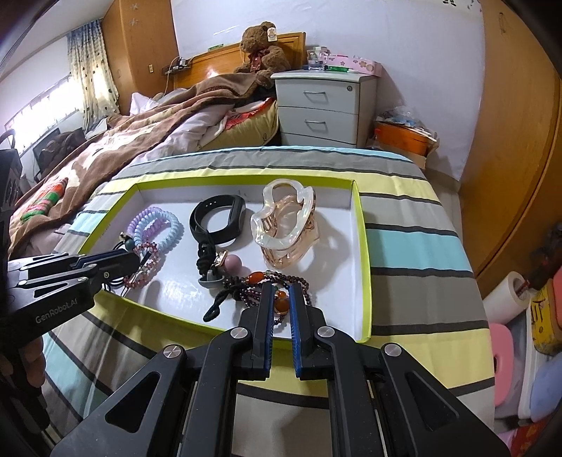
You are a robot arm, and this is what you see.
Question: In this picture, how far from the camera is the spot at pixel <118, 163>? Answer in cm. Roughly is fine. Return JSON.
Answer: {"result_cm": 54}

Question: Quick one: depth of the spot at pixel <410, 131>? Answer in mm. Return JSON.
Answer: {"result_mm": 841}

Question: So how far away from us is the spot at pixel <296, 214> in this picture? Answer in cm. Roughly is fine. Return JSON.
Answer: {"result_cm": 17}

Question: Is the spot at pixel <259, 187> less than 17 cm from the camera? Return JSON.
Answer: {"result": false}

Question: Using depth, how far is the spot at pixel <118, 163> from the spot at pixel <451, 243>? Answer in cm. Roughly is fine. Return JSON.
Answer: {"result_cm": 83}

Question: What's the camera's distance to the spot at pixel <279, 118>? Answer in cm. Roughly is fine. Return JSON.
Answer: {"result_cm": 94}

